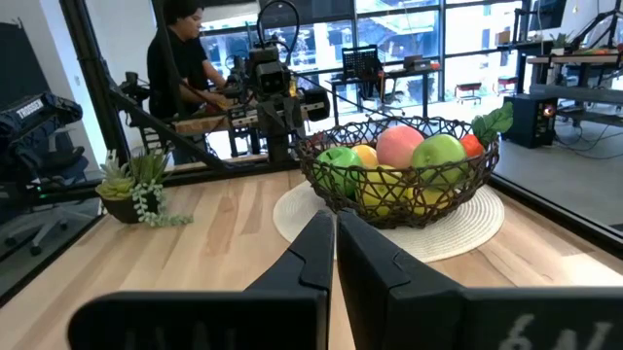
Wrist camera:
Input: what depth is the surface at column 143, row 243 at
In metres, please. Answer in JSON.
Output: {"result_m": 0.507}
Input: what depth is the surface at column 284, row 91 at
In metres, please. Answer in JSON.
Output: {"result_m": 0.565}
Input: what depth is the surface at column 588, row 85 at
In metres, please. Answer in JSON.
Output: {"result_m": 2.935}
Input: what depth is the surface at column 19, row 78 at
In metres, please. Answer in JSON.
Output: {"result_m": 2.428}
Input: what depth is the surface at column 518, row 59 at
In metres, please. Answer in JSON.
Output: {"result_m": 3.501}
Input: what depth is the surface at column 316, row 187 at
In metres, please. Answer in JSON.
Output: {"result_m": 0.490}
